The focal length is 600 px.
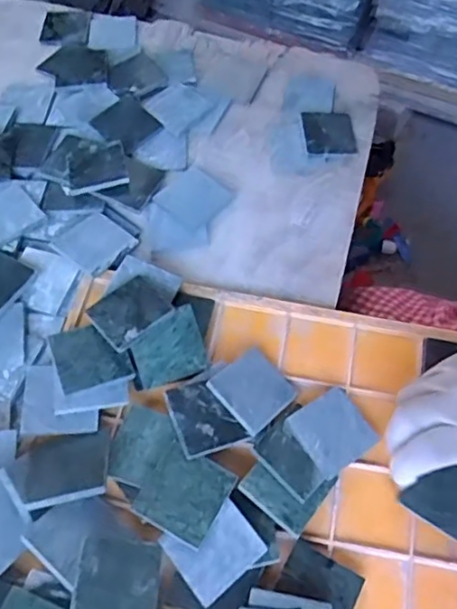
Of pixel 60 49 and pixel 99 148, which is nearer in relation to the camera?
pixel 99 148

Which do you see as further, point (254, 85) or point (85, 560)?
point (254, 85)

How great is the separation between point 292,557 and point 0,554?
178 millimetres

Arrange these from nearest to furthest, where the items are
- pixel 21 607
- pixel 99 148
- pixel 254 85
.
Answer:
pixel 21 607 < pixel 99 148 < pixel 254 85

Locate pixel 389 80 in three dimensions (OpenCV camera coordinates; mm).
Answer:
(333, -462, 1187)

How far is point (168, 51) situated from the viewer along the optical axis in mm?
600

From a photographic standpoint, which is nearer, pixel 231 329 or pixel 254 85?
pixel 231 329

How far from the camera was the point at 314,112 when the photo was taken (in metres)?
0.545

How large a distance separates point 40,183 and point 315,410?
30.2 cm

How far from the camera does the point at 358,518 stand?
1.339 ft

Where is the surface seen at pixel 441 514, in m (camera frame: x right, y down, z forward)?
(0.140, 0.137, 0.394)

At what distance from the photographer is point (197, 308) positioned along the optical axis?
470 mm

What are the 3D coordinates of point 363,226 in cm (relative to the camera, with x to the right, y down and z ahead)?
(25.0, -14.5, 108.3)

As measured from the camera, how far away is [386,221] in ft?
3.553

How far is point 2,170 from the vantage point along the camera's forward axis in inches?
20.77

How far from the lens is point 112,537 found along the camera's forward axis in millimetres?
396

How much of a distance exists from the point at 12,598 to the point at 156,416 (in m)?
0.130

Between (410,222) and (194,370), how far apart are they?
778mm

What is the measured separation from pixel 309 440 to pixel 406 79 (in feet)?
3.299

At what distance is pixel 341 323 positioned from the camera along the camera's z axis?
464mm

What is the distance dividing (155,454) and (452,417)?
0.629 ft

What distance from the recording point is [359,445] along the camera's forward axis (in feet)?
1.349

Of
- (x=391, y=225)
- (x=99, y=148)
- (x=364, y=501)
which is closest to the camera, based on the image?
(x=364, y=501)
